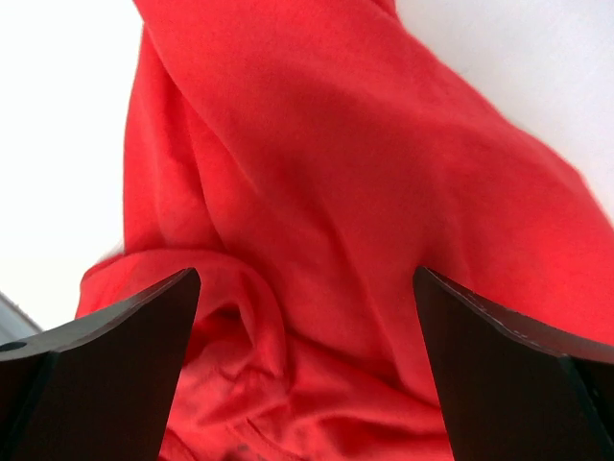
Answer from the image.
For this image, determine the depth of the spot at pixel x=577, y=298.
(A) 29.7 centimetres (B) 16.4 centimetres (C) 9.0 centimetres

(B)

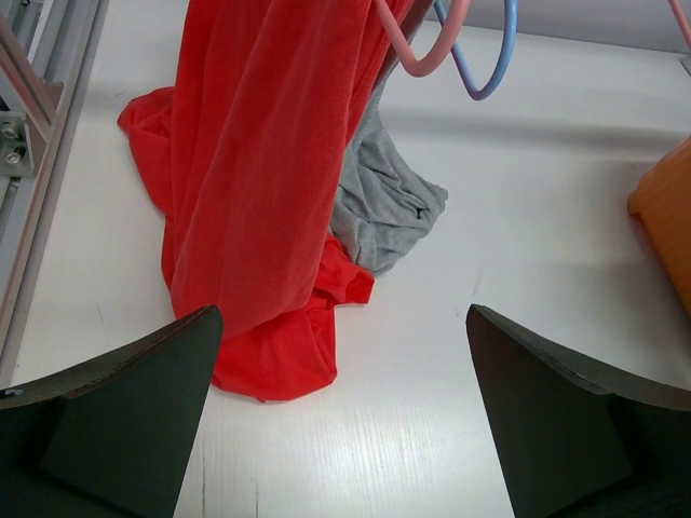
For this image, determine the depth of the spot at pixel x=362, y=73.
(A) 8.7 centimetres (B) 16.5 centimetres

(B)

